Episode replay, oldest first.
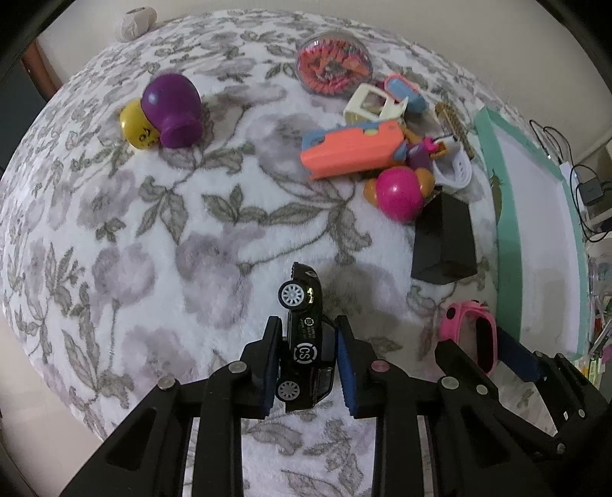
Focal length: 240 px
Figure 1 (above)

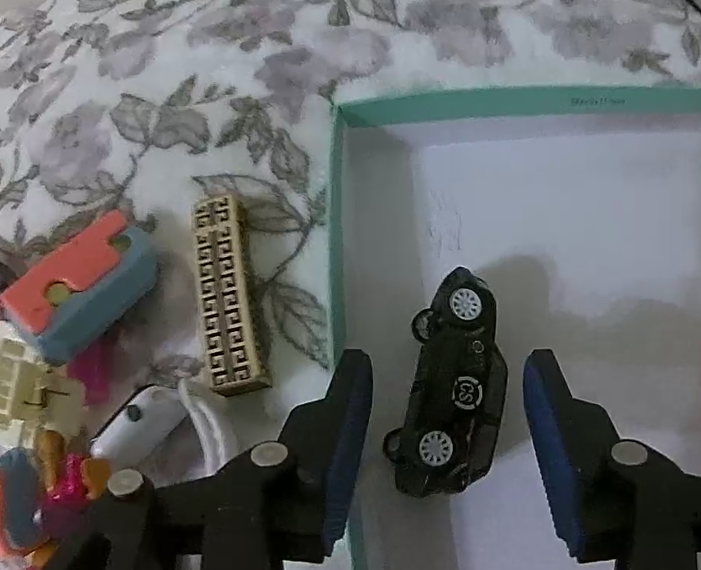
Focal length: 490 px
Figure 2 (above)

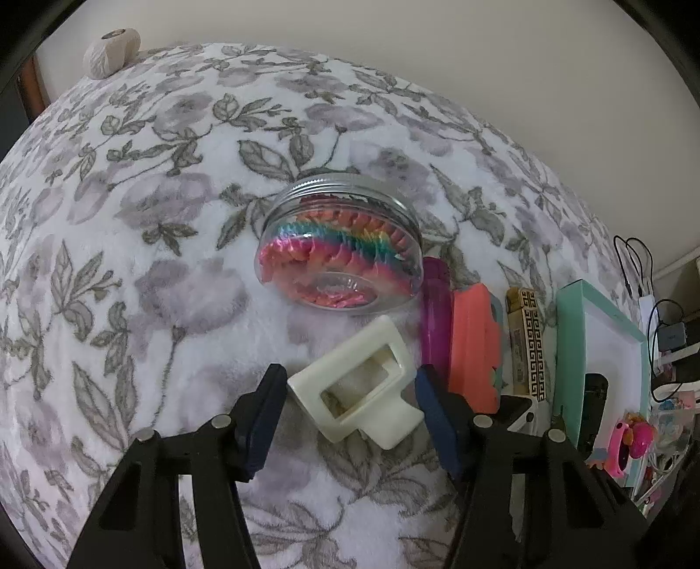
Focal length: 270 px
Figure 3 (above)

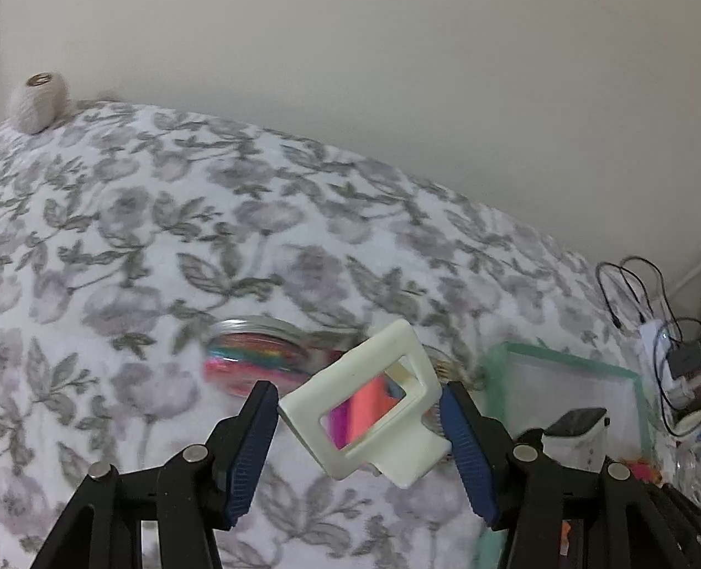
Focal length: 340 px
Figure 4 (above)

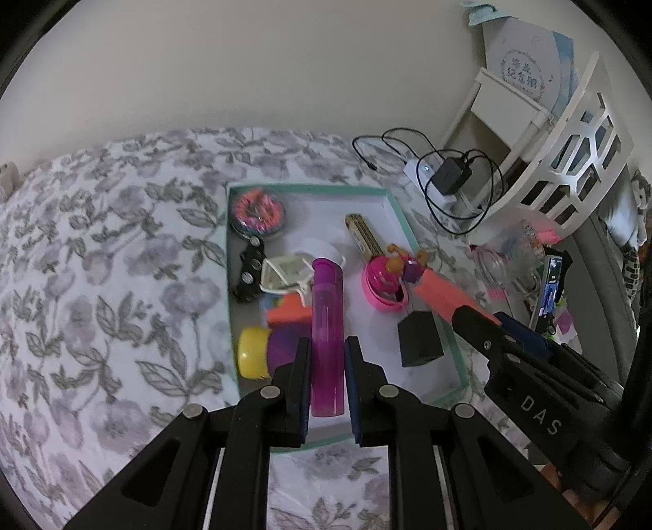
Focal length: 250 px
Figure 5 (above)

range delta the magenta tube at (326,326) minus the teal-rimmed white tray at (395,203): -22 centimetres.
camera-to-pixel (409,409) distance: 7 centimetres.
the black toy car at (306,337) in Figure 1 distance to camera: 10 centimetres.
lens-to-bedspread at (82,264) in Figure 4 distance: 25 centimetres.
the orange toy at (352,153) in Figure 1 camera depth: 14 centimetres.
